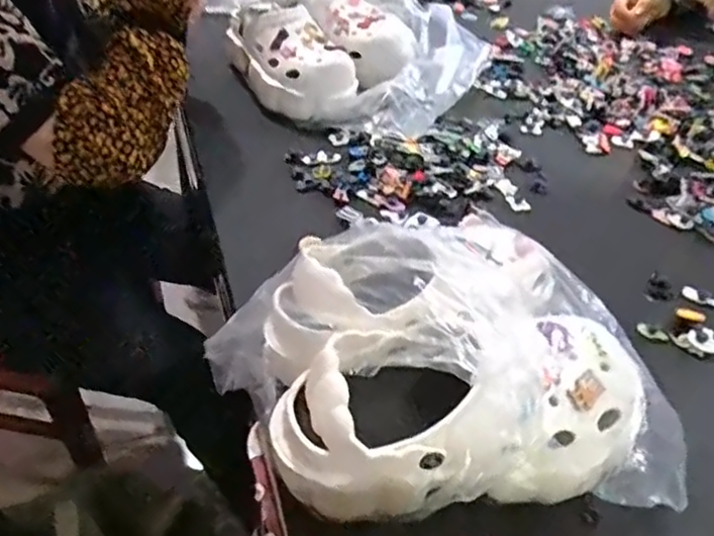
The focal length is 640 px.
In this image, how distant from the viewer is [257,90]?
846 mm

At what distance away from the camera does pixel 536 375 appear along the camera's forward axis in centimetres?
44.1

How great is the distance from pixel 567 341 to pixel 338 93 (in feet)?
1.57

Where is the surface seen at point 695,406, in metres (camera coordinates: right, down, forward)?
(0.275, 0.113, 0.551)

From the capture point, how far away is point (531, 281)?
1.773ft

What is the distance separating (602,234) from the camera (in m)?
0.72

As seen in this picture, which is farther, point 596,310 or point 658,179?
point 658,179

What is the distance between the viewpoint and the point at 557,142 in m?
0.86

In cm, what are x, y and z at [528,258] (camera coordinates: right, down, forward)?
(14.4, -0.8, 55.7)

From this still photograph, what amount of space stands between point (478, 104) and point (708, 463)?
0.56m

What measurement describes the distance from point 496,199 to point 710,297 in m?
0.23

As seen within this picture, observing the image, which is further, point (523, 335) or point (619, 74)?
point (619, 74)

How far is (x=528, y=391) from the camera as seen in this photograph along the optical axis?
0.43m

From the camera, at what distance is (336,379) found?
0.40m

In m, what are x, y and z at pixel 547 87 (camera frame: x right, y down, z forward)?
(0.278, -0.265, 0.969)

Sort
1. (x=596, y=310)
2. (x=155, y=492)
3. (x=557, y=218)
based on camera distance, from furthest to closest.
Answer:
(x=155, y=492), (x=557, y=218), (x=596, y=310)

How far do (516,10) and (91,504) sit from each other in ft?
3.97

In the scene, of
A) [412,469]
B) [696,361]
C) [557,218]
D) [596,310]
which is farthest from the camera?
[557,218]

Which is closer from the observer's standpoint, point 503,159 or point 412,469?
point 412,469

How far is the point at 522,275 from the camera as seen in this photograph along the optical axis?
0.54 m

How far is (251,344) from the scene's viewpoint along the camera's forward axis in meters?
0.48

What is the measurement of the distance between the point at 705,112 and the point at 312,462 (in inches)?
31.75

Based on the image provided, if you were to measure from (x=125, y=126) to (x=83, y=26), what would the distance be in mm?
350
